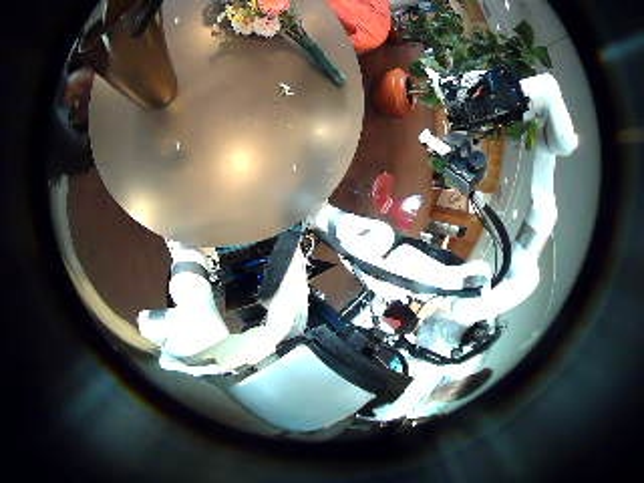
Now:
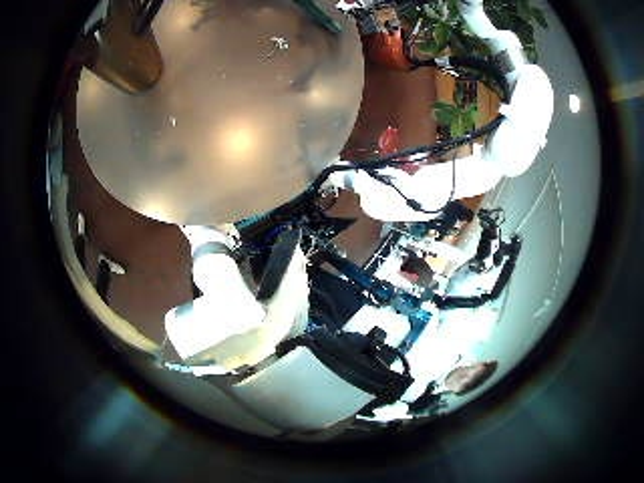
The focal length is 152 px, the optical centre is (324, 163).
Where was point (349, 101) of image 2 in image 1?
[347, 145]
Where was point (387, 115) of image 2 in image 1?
[384, 161]
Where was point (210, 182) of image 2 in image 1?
[203, 203]
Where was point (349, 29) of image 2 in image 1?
[353, 79]
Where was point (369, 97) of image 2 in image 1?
[369, 137]
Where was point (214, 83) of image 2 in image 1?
[224, 114]
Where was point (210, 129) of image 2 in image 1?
[212, 156]
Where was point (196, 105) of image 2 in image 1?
[204, 131]
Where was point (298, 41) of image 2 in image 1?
[305, 88]
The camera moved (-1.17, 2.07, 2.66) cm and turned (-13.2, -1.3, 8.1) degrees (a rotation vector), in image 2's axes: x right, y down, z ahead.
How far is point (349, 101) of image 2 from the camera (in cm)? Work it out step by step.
In image 1: (347, 145)
Lens distortion: small
Corrected for the turn = (347, 145) rotated by (13.2, 1.3, -8.1) degrees = (346, 104)
Parallax in x = 346 - 349 = -3 px, too small to triangulate
Estimated depth ≈ 51.1 cm
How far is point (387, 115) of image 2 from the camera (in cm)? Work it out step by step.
In image 1: (384, 161)
Lens distortion: small
Corrected for the turn = (384, 161) rotated by (13.2, 1.3, -8.1) degrees = (387, 116)
Parallax in y = 116 - 115 = 1 px, too small to triangulate
Estimated depth ≈ 217.8 cm
